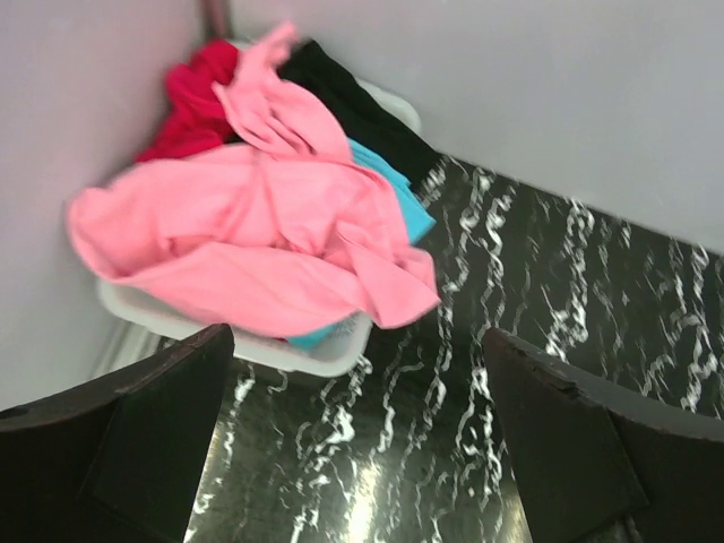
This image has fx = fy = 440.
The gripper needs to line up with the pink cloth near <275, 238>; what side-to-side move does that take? About 0.088 metres to the left, I think.
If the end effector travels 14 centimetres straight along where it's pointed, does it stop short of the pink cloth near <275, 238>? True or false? True.
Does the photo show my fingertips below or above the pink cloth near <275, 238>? The fingertips appear below the pink cloth near <275, 238> in the photo.
